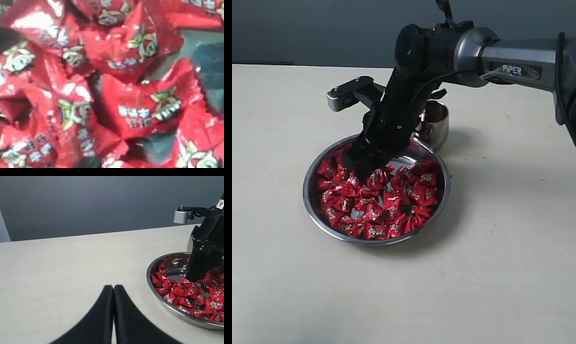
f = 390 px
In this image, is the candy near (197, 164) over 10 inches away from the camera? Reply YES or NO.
NO
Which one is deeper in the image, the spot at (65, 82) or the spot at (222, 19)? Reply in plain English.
The more distant is the spot at (65, 82).
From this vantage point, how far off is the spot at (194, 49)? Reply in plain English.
Its depth is about 5.9 inches.
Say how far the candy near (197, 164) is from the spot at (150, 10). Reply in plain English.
roughly 2.2 inches
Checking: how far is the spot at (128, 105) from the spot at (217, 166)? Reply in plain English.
1.5 inches
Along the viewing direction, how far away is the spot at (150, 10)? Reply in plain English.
About 5.2 inches.
